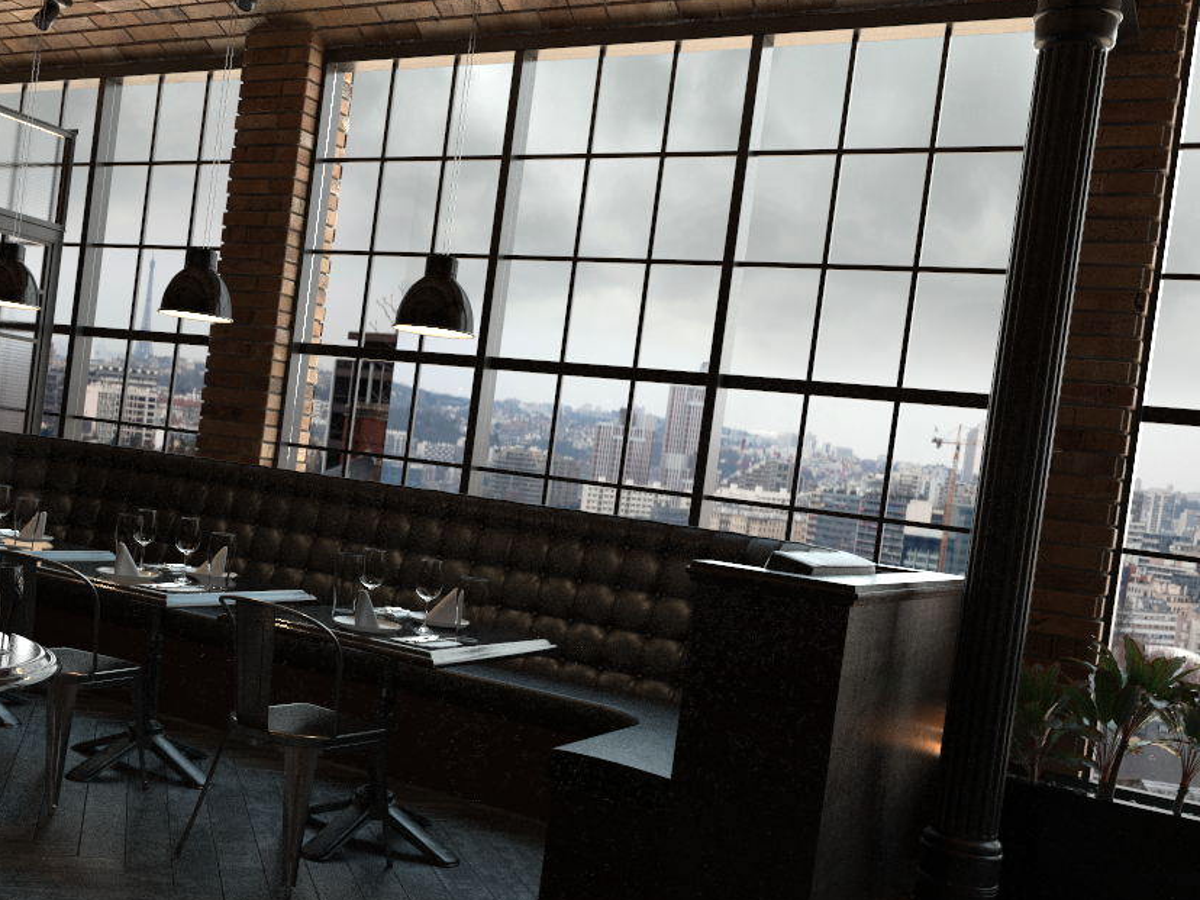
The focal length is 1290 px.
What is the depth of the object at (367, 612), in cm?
428.8
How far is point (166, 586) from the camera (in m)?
4.708
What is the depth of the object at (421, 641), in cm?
414.8
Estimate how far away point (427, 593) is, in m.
4.356
